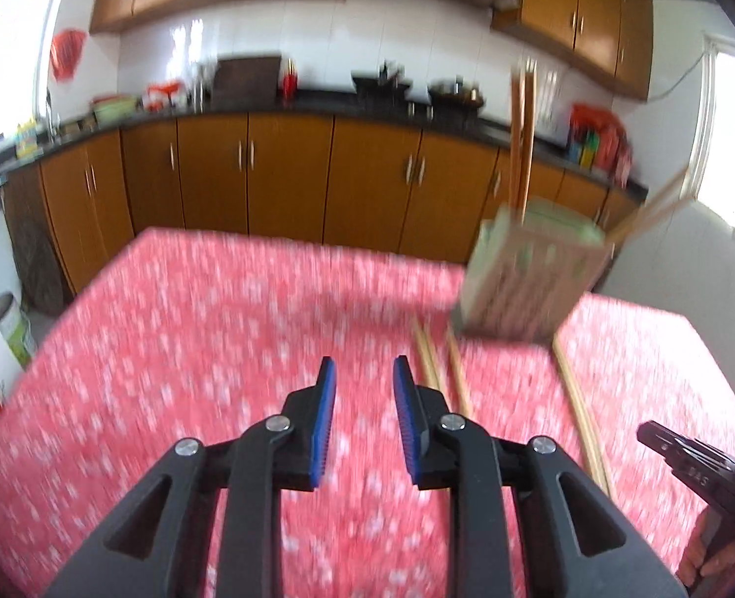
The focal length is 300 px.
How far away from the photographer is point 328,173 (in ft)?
4.007

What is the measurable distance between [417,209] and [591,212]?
102.8 centimetres

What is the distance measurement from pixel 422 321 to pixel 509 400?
12.1 cm

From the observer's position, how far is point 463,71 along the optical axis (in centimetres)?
133.2

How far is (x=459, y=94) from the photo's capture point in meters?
1.146

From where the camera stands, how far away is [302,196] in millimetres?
1285

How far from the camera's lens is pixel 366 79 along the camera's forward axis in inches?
44.12

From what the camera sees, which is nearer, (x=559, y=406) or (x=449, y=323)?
(x=559, y=406)

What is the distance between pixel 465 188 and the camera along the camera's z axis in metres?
1.276

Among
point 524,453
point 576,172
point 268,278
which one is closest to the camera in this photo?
point 524,453

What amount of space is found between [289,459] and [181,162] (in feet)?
4.960

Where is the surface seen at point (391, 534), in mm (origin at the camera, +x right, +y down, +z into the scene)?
(16, 147, 147)

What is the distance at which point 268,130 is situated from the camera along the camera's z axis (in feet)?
3.542

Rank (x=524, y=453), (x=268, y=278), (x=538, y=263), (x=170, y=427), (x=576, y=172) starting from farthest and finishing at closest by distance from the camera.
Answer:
(x=576, y=172) → (x=268, y=278) → (x=538, y=263) → (x=170, y=427) → (x=524, y=453)

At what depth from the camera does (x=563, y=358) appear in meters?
0.287

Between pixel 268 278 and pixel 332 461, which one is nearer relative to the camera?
pixel 332 461

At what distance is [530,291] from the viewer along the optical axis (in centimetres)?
25.6

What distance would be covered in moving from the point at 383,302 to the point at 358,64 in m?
1.640

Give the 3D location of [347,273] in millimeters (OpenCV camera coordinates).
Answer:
(-24, -30, 359)

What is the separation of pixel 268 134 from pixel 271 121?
5.9 cm

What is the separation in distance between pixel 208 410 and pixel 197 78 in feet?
6.187

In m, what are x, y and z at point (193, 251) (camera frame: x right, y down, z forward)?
(-0.228, -0.062, 0.347)
